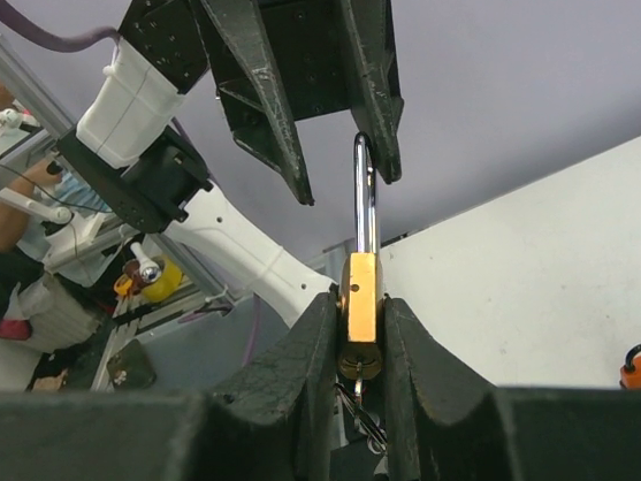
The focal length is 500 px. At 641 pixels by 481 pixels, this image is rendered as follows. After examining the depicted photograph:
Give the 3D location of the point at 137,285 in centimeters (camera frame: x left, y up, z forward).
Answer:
(36.7, -9.2, 105.2)

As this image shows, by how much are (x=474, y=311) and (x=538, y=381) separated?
0.453 ft

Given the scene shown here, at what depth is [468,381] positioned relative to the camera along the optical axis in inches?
3.18

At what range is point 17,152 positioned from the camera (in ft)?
2.96

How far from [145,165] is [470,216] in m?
0.52

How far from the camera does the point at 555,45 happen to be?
0.71 m

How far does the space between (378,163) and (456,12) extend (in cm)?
60.4

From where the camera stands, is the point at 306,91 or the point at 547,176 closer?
the point at 306,91

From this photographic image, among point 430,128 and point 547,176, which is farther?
point 547,176

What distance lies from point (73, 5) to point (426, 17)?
0.46 m

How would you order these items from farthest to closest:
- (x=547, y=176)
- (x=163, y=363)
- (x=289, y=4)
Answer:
(x=163, y=363), (x=547, y=176), (x=289, y=4)

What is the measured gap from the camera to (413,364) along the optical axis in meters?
0.09

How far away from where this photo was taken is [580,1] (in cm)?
66.9

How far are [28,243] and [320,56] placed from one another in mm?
1508

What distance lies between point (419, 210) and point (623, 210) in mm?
329

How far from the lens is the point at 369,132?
173 mm

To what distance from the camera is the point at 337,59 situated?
221 millimetres

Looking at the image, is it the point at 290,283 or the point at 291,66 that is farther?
the point at 290,283

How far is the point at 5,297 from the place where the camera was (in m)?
2.46

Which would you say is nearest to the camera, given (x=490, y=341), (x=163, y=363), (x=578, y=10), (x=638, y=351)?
(x=638, y=351)

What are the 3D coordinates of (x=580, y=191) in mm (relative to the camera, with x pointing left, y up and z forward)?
(-399, 75, 728)

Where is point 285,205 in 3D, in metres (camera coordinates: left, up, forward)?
(0.056, 0.060, 0.863)

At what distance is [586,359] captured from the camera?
21.35 inches
